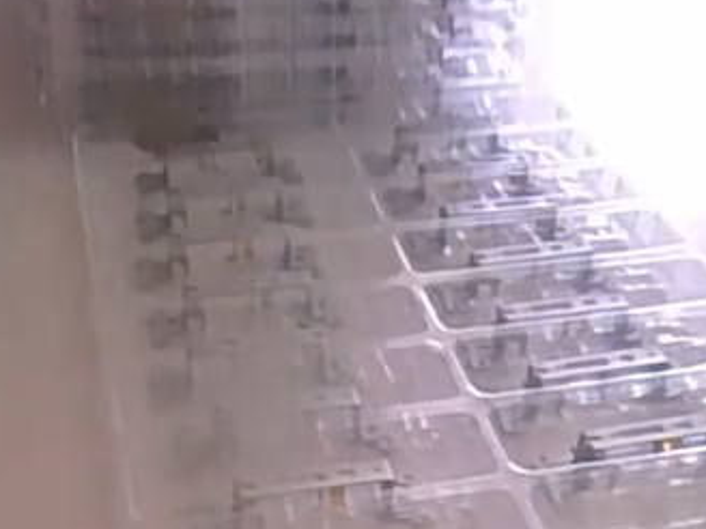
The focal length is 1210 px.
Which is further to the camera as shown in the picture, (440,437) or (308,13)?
(308,13)

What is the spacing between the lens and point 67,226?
28.01 inches

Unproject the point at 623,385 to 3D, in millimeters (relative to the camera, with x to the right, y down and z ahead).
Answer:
(135, 61, 614)

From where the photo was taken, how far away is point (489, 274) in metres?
0.676

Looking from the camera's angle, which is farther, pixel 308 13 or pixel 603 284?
pixel 308 13

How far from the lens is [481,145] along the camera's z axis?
0.815 meters

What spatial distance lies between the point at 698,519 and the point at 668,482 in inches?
1.09

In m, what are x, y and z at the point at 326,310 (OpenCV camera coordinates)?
(-0.015, 0.026, 0.677)

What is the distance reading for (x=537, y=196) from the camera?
77.3 cm

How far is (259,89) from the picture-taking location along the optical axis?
0.830m

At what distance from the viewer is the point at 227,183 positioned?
0.763 m

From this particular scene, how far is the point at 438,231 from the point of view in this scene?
2.415 ft

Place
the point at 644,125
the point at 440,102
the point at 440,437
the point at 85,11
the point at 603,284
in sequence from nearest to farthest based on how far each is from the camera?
the point at 440,437
the point at 603,284
the point at 85,11
the point at 440,102
the point at 644,125

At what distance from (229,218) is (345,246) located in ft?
0.239

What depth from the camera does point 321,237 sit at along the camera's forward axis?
729mm

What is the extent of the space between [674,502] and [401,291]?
18.6cm

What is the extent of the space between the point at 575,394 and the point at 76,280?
280 mm

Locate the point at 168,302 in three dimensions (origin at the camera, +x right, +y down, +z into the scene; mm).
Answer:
(-103, 21, 674)

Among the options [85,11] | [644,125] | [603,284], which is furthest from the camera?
[644,125]

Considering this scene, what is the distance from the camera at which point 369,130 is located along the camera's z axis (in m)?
0.824

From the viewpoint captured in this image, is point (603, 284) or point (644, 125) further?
point (644, 125)

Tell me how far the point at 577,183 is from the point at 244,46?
0.784 feet

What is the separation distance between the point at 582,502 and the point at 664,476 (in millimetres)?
44
